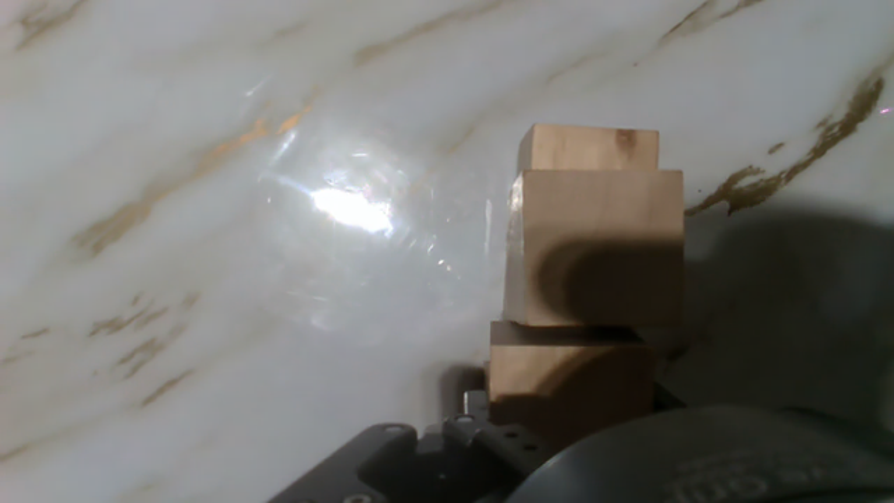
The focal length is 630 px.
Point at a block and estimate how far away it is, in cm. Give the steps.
Pixel: (594, 238)
Opposite edges: (594, 171), (594, 324)
Apparent size = 324 - 171 = 153 px
Actual size: about 4.6 cm
Distance from the camera = focal length * actual size / apparent size = 630 * 4.6 / 153 = 18.9 cm
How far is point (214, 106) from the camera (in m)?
0.29
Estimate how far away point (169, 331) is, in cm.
29.0
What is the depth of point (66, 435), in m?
0.29
